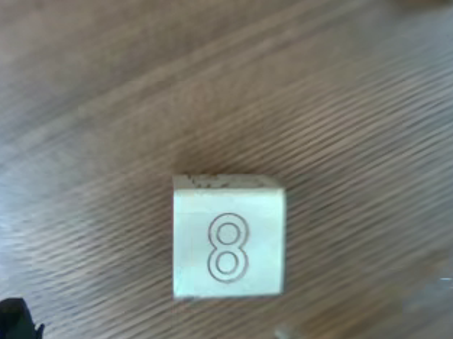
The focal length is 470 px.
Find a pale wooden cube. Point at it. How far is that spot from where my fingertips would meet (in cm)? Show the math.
Where the fingertips would meet: at (260, 324), depth ≈ 9.5 cm
Pale wooden cube: at (229, 206), depth ≈ 12.8 cm
Forward = object depth − fingertip depth = 12.8 − 9.5 = 3.3 cm
Right of the fingertips ≈ -0.9 cm
Down from the fingertips ≈ -2.1 cm
Total distance = √(forward² + right² + down²) = √(3.3² + (-0.9)² + (-2.1)²) = 4.0 cm
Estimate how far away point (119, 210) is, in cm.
15.3
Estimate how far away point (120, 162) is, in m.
0.152
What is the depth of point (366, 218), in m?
0.169
